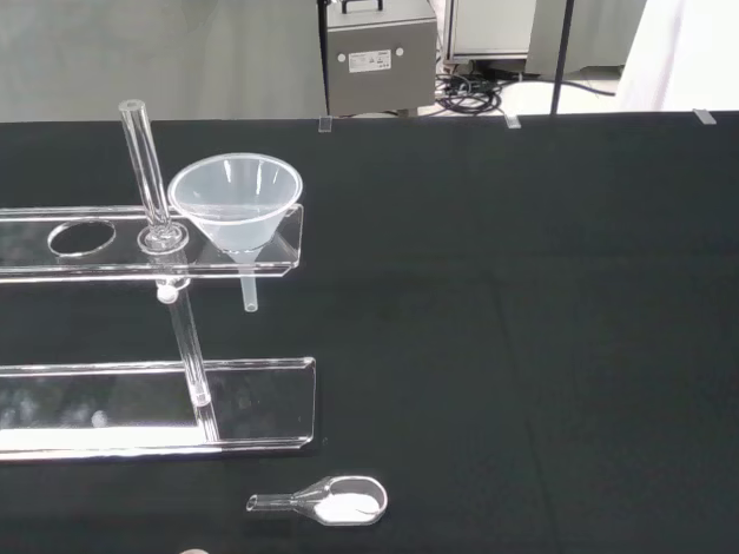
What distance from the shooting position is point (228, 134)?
39.81 inches

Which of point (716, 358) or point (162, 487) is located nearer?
point (162, 487)

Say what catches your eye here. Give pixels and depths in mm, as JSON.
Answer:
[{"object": "stand", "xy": [279, 237], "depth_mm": 516}, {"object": "funnel", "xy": [237, 204], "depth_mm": 527}]

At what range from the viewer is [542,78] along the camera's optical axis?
2284 millimetres

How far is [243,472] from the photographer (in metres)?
0.58

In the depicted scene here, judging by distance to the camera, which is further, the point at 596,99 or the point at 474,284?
the point at 596,99

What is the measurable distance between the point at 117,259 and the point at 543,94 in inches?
76.86

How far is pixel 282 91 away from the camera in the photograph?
1.82m

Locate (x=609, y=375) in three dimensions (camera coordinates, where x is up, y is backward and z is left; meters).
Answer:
(-0.091, -0.666, -0.222)

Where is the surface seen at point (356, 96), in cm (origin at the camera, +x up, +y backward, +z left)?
(46.9, -186.7, 3.3)

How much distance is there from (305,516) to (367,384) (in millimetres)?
142

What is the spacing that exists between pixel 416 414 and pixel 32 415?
0.33 meters

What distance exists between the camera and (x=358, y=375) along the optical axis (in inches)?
26.16

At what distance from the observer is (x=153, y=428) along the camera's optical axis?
2.021 ft

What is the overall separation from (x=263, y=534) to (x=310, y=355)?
0.19 m

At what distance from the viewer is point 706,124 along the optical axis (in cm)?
104.4

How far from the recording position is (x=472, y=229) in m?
0.84

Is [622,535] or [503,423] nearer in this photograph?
[622,535]
